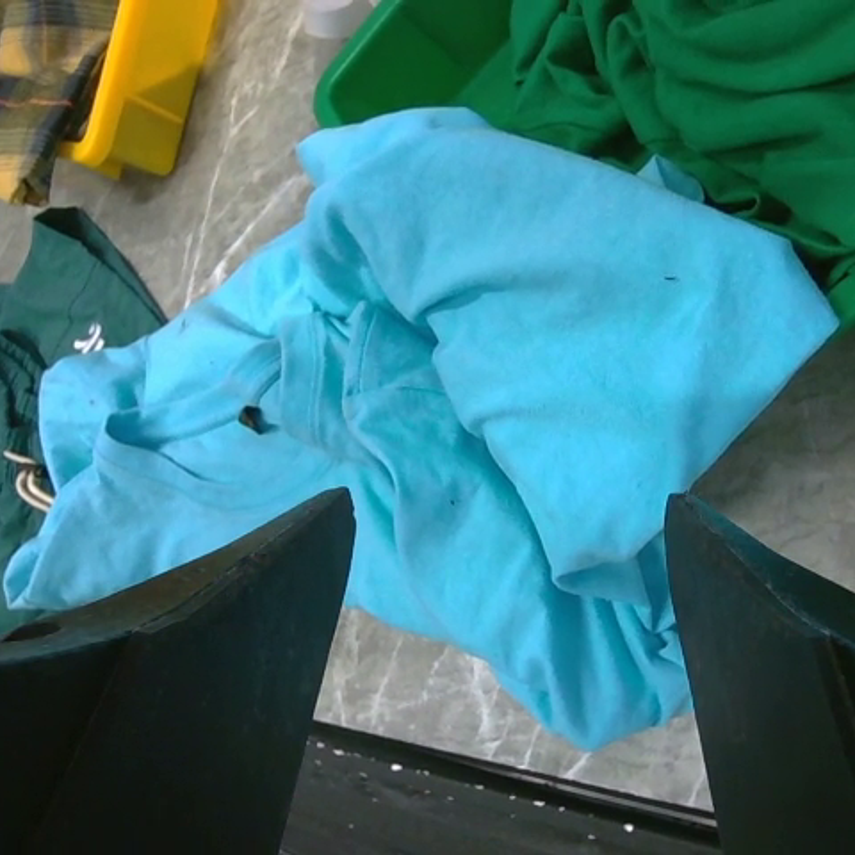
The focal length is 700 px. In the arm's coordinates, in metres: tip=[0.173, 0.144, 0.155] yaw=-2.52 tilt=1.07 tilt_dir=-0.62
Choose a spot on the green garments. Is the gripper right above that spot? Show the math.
Green garments: pixel (800, 107)
Going straight down, the gripper lands at: (653, 505)
Gap right in the image ≈ 0.050 m
Gap up in the image ≈ 0.115 m
Image right, in the arm's axes = (cos(yaw), sin(yaw)) = (cos(-2.52), sin(-2.52)) = (-0.813, -0.582)
Image up, in the arm's axes = (-sin(yaw), cos(yaw)) = (0.582, -0.813)
Move = gap right × image right + gap up × image up = 0.050 × (-0.813, -0.582) + 0.115 × (0.582, -0.813) = (0.026, -0.123) m
Target = tip + move = (0.173, 0.144) + (0.026, -0.123) = (0.199, 0.021) m
Distance to move = √(0.026² + (-0.123)²) = 0.126 m
Lined up (within 0.02 m)? 0.126 ≥ 0.02, so no
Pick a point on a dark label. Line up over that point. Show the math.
Dark label: pixel (253, 423)
Going straight down, the gripper lands at: (653, 505)
Gap right in the image ≈ -0.255 m
Gap up in the image ≈ 0.042 m
Image right, in the arm's axes = (cos(yaw), sin(yaw)) = (cos(-2.52), sin(-2.52)) = (-0.813, -0.582)
Image up, in the arm's axes = (-sin(yaw), cos(yaw)) = (0.582, -0.813)
Move = gap right × image right + gap up × image up = -0.255 × (-0.813, -0.582) + 0.042 × (0.582, -0.813) = (0.232, 0.114) m
Target = tip + move = (0.173, 0.144) + (0.232, 0.114) = (0.405, 0.258) m
Distance to move = √(0.232² + 0.114²) = 0.258 m
Already lined up (within 0.02 m)? 0.258 ≥ 0.02, so no
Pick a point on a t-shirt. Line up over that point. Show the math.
T-shirt: pixel (535, 303)
Going straight down, the gripper lands at: (653, 505)
Gap right in the image ≈ -0.037 m
Gap up in the image ≈ 0.067 m
Image right, in the arm's axes = (cos(yaw), sin(yaw)) = (cos(-2.52), sin(-2.52)) = (-0.813, -0.582)
Image up, in the arm's axes = (-sin(yaw), cos(yaw)) = (0.582, -0.813)
Move = gap right × image right + gap up × image up = -0.037 × (-0.813, -0.582) + 0.067 × (0.582, -0.813) = (0.069, -0.033) m
Target = tip + move = (0.173, 0.144) + (0.069, -0.033) = (0.242, 0.111) m
Distance to move = √(0.069² + (-0.033)²) = 0.076 m
Already lined up (within 0.02 m)? 0.076 ≥ 0.02, so no
